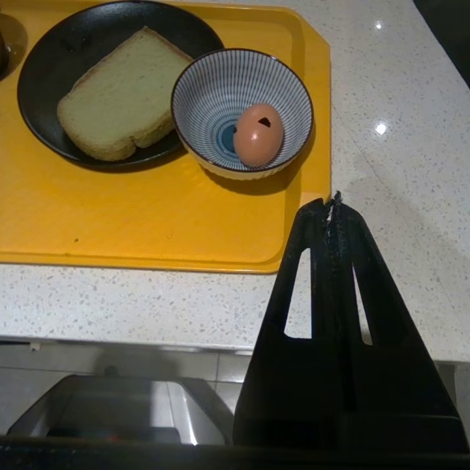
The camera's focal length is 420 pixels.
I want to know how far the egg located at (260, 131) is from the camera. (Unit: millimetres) Around 342 mm
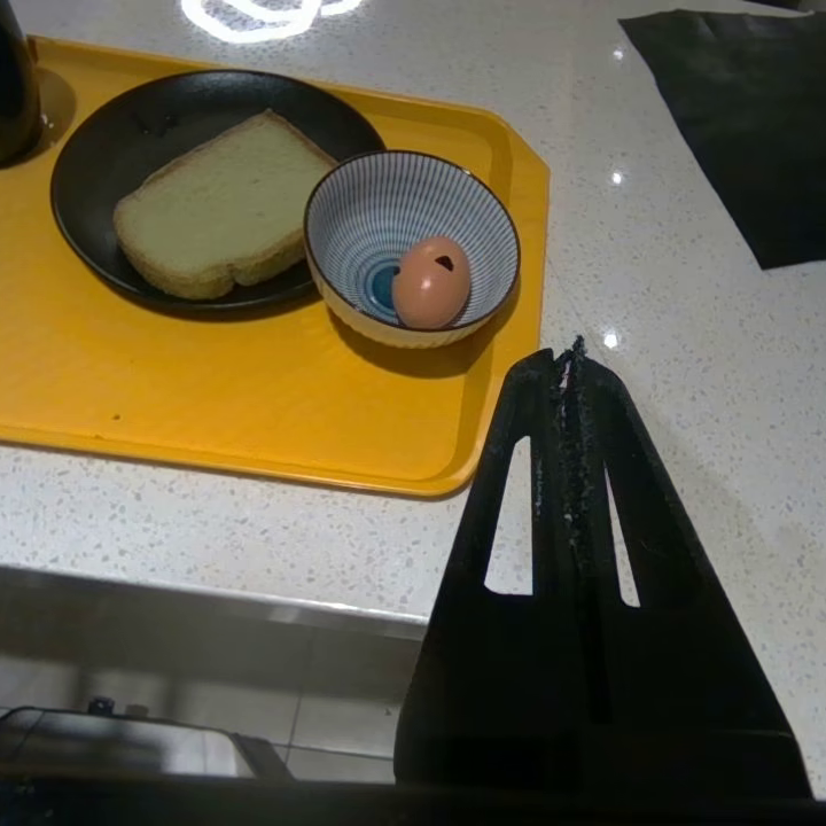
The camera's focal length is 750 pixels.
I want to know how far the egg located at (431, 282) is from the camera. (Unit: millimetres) Around 393 mm
